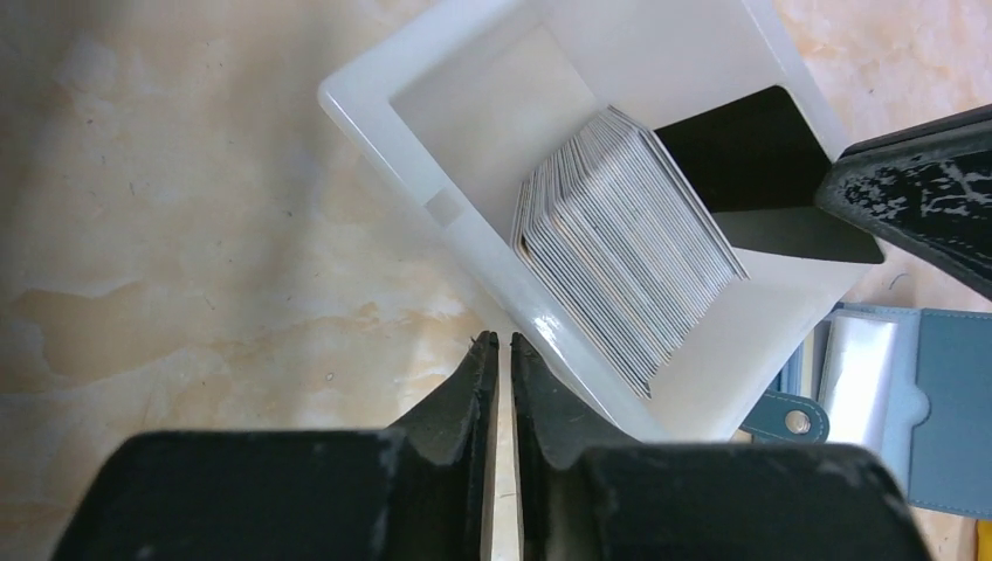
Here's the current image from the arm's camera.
In the wrist camera image, does the teal card holder at x=948, y=409 need to be moved right or left to be at the white tray at x=364, y=111? -> left
in the photo, does the white tray at x=364, y=111 have to go down or up to get to the teal card holder at x=948, y=409? -> down
